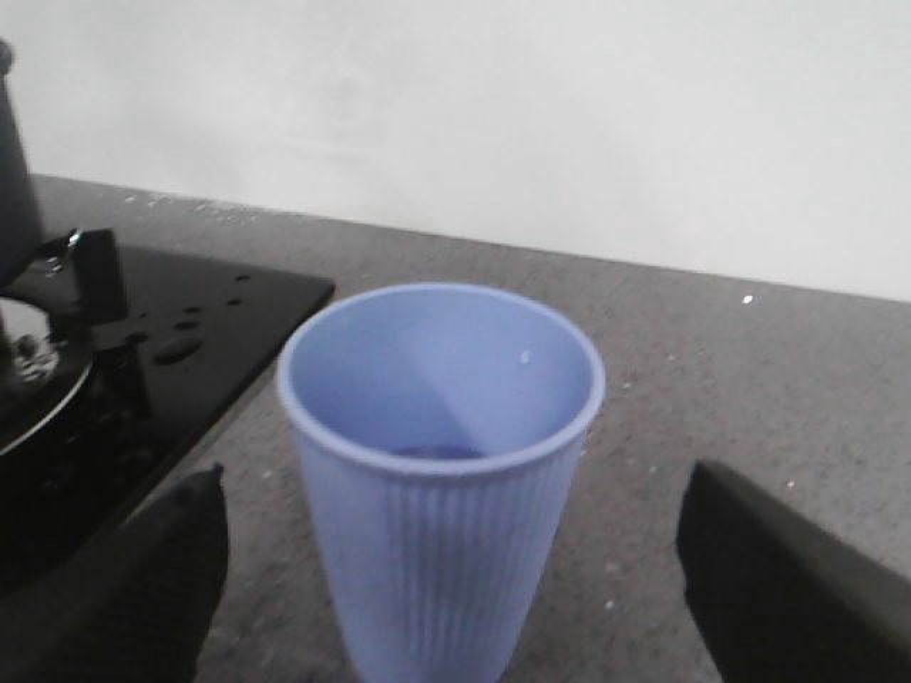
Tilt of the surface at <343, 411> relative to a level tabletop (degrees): 73°
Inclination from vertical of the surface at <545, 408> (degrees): 15°
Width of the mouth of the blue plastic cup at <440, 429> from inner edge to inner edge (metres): 0.076m
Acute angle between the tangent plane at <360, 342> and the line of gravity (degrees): 19°
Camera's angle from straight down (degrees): 57°
